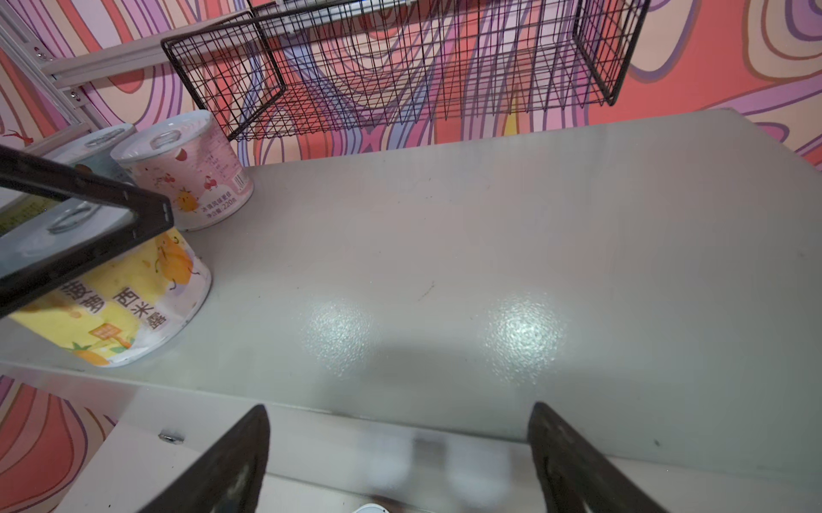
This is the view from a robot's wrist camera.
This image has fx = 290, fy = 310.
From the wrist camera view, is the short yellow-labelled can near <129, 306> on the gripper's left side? yes
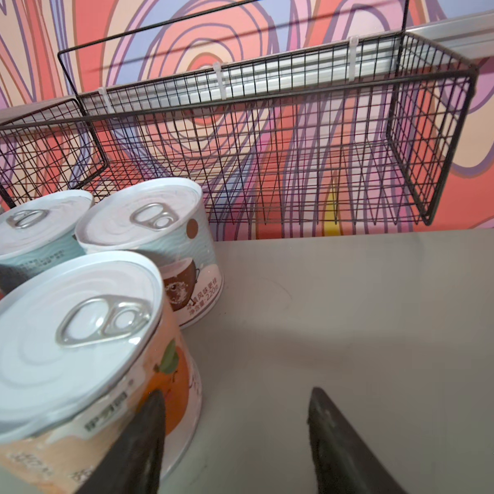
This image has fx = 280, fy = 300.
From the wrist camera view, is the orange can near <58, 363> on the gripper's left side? yes
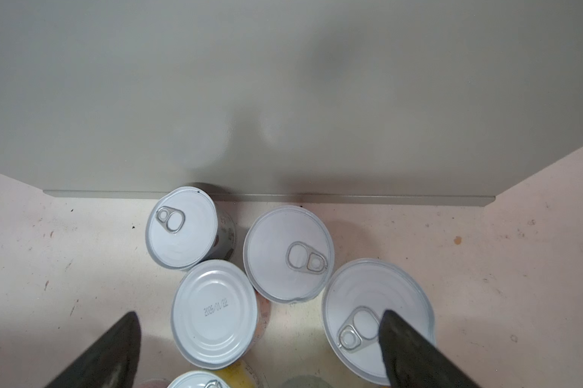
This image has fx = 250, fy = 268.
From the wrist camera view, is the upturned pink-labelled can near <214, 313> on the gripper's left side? yes
